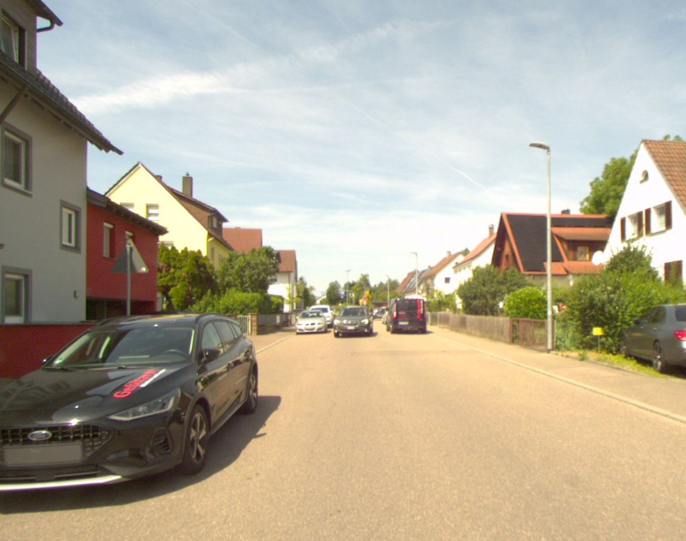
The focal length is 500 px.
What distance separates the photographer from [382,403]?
8.28 metres

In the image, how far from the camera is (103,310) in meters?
21.5

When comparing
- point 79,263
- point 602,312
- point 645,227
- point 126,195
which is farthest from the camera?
point 126,195

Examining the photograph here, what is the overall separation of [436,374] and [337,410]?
14.2ft

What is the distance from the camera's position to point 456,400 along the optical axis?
833cm

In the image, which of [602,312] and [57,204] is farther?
[57,204]

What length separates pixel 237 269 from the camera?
32.9m

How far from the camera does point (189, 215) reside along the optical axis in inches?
1346

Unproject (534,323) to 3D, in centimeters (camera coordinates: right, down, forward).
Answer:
(640, 177, 1564)

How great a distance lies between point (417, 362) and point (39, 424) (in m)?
11.0

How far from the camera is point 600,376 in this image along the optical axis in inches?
394

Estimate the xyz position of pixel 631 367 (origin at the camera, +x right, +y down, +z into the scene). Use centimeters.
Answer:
(699, 233, 1105)

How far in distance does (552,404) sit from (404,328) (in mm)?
18655

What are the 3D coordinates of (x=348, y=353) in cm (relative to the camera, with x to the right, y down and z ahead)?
(31, 299, 1766)

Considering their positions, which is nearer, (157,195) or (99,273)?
(99,273)

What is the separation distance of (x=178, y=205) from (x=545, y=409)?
1207 inches

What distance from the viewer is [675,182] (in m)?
20.3

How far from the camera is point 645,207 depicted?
2237 cm

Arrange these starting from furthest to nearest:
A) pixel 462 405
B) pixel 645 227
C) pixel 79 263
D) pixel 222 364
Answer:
pixel 645 227 > pixel 79 263 > pixel 462 405 > pixel 222 364

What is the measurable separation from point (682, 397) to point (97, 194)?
1661 cm

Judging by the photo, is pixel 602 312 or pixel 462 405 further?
pixel 602 312

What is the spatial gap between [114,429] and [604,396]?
7552mm

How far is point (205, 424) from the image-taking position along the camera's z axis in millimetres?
5221
